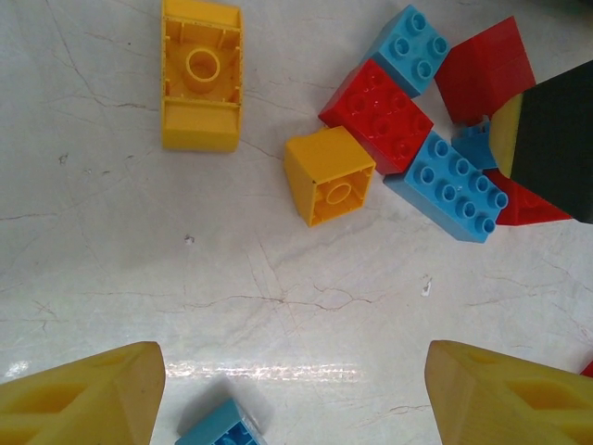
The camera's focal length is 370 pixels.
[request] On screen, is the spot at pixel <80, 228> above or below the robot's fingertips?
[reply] above
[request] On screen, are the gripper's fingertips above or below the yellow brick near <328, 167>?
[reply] below
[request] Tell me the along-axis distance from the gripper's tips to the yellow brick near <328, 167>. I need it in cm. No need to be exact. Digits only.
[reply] 8
